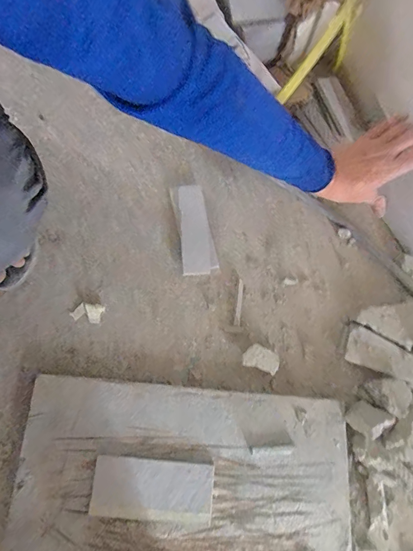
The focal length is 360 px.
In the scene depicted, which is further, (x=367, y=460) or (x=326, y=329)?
(x=326, y=329)

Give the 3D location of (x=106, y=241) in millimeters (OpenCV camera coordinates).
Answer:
(-160, -55, 573)

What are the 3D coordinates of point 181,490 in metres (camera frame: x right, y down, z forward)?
(-0.031, 0.268, 0.444)

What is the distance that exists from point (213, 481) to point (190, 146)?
1.678 feet

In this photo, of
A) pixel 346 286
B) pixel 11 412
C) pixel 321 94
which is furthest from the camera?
pixel 321 94

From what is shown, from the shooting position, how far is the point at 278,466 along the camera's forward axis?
1.505ft

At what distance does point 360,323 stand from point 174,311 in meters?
0.28

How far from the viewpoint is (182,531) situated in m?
0.44

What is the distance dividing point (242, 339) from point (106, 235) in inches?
10.75

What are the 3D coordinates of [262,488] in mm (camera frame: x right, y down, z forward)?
(71, 271, 453)

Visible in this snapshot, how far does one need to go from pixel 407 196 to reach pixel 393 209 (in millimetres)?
26

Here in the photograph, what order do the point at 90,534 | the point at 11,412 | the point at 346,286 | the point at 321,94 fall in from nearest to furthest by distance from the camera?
1. the point at 90,534
2. the point at 11,412
3. the point at 346,286
4. the point at 321,94

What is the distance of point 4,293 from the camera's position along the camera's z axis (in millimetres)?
537

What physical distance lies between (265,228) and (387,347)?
10.05 inches

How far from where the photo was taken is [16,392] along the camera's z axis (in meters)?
0.51

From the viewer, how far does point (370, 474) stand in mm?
466

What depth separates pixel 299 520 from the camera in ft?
1.46

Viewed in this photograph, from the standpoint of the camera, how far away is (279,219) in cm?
59.1

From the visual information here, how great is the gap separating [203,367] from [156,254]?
0.617ft

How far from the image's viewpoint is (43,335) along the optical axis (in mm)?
529

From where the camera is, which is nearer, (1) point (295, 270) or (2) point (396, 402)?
(2) point (396, 402)

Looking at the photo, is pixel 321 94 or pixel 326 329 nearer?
pixel 326 329

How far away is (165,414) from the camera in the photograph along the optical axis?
47.7 centimetres
